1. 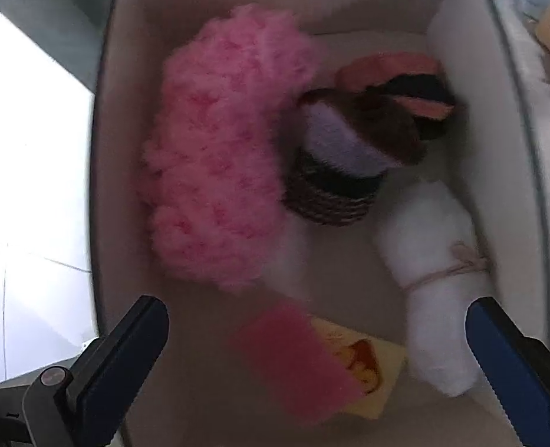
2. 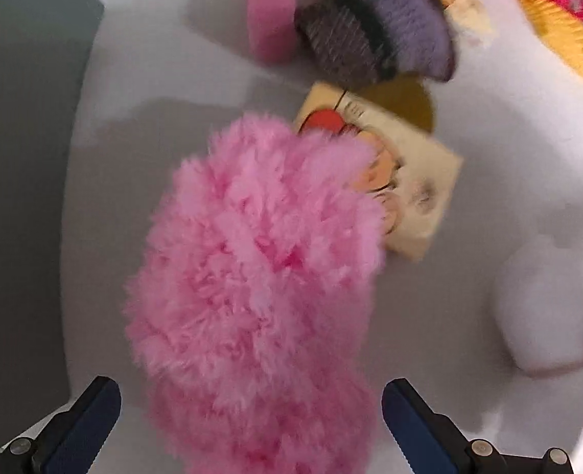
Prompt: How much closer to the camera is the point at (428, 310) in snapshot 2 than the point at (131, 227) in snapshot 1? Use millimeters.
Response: 46

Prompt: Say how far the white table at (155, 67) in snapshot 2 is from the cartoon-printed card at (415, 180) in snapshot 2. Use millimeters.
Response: 141

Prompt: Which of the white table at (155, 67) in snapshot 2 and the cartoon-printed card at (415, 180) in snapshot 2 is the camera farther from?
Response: white table

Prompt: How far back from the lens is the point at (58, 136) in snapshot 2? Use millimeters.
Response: 129

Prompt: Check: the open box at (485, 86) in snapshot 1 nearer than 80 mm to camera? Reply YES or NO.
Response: NO

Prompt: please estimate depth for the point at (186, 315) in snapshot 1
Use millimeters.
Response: 227

